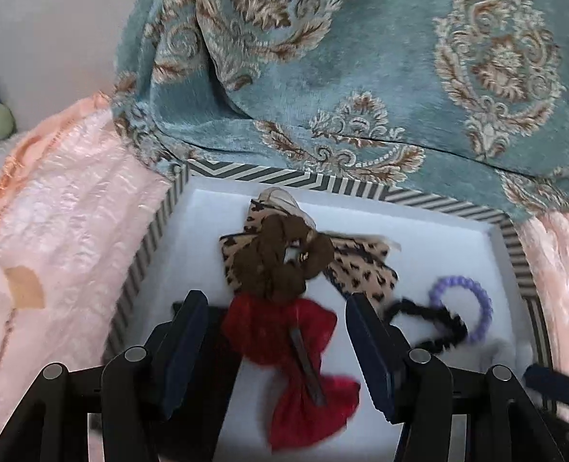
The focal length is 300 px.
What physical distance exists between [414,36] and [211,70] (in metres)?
0.228

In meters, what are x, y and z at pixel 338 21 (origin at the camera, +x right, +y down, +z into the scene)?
(0.057, -0.214, 0.245)

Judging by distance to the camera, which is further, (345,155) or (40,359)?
(345,155)

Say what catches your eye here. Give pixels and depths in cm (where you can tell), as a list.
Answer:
- leopard-print bow [369, 277]: 21.1 cm
- red bow [304, 366]: 16.3 cm
- purple bead bracelet [483, 302]
- black scrunchie [434, 322]: 20.6 cm
- striped-rimmed box [438, 201]: 25.2 cm
- brown scrunchie [280, 270]: 18.6 cm

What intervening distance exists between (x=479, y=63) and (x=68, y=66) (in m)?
0.583

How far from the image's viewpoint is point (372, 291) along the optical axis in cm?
20.8

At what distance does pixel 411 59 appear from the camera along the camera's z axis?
0.264m

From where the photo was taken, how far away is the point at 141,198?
10.43 inches

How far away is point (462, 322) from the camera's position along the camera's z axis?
188 mm

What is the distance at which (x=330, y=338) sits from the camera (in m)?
0.194

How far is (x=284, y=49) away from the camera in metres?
0.279

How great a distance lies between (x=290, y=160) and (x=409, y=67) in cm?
17.3

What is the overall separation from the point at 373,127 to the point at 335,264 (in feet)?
0.564

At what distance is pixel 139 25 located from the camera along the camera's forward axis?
9.41 inches

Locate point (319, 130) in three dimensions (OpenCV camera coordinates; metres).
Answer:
(0.039, -0.110, 0.313)

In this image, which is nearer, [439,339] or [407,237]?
[439,339]

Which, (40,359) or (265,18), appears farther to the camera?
(265,18)

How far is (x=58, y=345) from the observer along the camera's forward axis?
0.503ft
